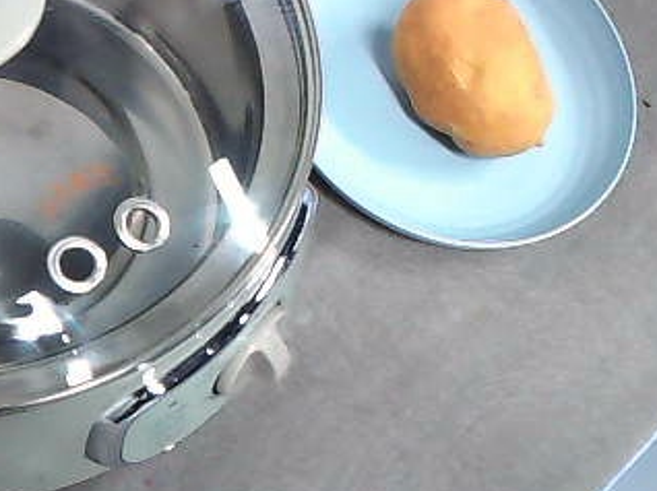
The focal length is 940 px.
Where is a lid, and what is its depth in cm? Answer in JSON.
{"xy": [5, 170], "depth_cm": 39.1}
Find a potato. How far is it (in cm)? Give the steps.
Pixel: (472, 62)
Edges: (406, 96), (535, 41)
Span in the image = √((535 − 406)² + (96 − 41)²) = 140 px
Actual span ≈ 6.9 cm
Depth = focal length × actual span ÷ span in the image = 940 × 6.9 ÷ 140 = 46.3 cm
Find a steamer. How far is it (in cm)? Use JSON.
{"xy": [5, 440], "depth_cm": 28.3}
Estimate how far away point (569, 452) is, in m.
0.453
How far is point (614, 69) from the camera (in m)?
0.517
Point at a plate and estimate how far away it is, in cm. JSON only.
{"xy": [581, 170], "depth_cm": 49.9}
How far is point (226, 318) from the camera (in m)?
0.301
